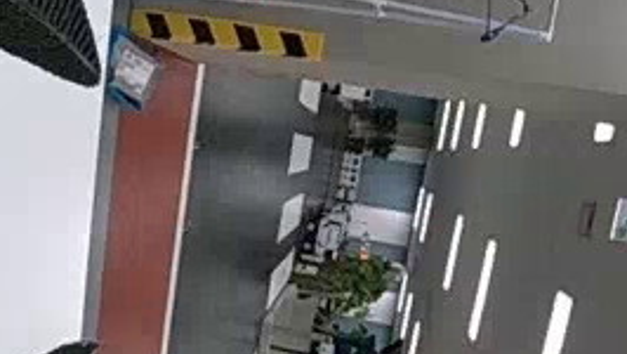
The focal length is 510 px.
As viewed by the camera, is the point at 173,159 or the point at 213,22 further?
the point at 173,159

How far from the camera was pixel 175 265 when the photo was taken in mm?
3173

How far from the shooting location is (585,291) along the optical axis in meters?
3.580

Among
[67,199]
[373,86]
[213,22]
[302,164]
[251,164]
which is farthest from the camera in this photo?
[302,164]

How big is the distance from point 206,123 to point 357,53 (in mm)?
1615

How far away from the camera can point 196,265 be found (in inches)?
143.02

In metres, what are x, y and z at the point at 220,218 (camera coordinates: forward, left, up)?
(4.016, 0.738, -0.330)

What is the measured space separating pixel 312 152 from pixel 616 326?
5.915m

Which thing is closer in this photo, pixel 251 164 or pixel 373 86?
pixel 373 86

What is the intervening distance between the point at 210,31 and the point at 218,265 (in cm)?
249.5

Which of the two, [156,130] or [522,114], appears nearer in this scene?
[156,130]

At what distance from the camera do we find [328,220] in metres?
9.780

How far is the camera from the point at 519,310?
4857 millimetres

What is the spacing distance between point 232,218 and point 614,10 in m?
3.210

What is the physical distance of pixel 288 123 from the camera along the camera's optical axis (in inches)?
242.33

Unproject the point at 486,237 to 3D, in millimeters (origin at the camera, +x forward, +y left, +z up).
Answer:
(6705, -2267, -796)

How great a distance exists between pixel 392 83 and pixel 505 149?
4.596 metres

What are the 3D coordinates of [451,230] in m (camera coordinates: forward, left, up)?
(8.940, -2.402, -0.937)

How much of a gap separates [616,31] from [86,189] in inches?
77.63

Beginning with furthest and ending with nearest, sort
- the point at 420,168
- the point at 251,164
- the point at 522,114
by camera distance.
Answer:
1. the point at 420,168
2. the point at 522,114
3. the point at 251,164

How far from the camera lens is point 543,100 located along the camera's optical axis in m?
2.277

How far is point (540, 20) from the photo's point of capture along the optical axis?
1.903 metres

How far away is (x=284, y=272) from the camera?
777.6cm
